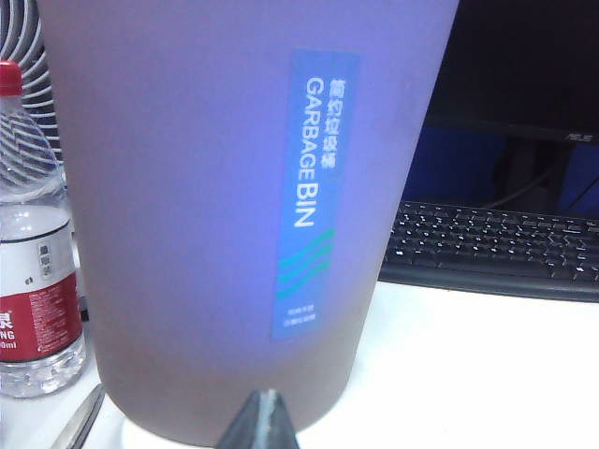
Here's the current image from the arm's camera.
Prompt: closer one? pixel (23, 171) / pixel (464, 260)
[A] pixel (464, 260)
[B] pixel (23, 171)
Response: B

Prompt: closer one? pixel (368, 161) / pixel (328, 382)
[A] pixel (368, 161)
[B] pixel (328, 382)
Response: A

Prompt: closer one? pixel (489, 428) / pixel (224, 402)
[A] pixel (224, 402)
[B] pixel (489, 428)
Response: A

Prompt: camera to pixel (492, 251) distance pls
[A] 0.234 m
[B] 0.448 m
Response: B

